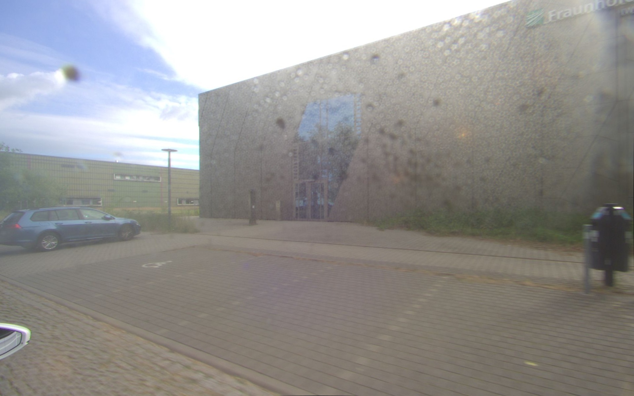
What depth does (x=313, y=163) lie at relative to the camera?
5091cm

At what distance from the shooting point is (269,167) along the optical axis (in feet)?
74.5

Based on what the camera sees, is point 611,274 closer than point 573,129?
Yes

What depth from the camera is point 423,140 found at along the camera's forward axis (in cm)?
1687

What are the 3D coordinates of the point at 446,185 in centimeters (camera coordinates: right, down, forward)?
(644, -87, 1621)

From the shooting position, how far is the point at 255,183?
77.2 feet

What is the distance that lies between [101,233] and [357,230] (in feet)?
34.7

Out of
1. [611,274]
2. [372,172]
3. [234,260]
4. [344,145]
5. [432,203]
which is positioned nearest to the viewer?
[611,274]

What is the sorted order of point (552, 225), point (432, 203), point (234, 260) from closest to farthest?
point (234, 260), point (552, 225), point (432, 203)

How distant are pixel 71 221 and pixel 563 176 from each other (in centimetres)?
1951

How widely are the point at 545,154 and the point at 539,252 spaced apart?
281 inches

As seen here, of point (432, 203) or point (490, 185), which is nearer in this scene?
point (490, 185)

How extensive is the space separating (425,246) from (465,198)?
684 centimetres

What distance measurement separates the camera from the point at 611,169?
1280cm

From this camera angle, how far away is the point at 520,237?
1081cm

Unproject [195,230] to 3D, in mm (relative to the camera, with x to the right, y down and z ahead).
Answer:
(-6002, 1274, 15995)

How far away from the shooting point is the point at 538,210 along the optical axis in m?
11.9

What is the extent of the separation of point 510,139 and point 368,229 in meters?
7.54

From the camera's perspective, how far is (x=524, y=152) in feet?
47.2

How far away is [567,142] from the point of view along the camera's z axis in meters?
13.6

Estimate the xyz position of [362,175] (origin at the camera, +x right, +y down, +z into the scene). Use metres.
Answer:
(2.63, -1.62, 18.73)

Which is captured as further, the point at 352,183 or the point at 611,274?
the point at 352,183

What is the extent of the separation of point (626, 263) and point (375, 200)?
13090 mm
